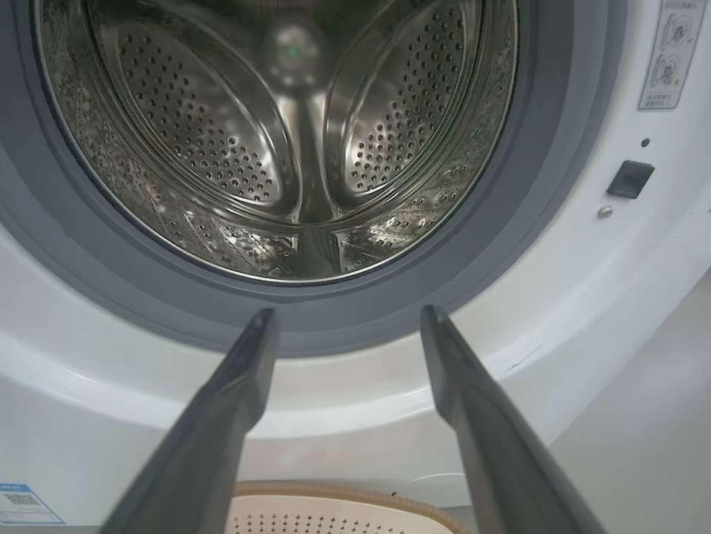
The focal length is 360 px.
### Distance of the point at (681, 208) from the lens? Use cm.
21.1

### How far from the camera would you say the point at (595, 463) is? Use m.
0.563

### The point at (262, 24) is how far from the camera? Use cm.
41.0

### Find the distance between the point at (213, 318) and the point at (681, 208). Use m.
0.305

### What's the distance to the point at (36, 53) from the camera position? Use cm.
17.7

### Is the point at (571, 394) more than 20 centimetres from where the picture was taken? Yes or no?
yes

